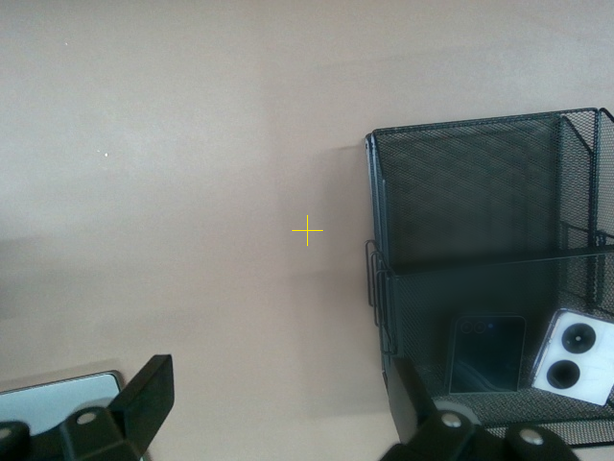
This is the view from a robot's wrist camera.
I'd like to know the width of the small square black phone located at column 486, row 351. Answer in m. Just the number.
0.076
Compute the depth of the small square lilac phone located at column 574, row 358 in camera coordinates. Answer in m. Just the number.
0.371
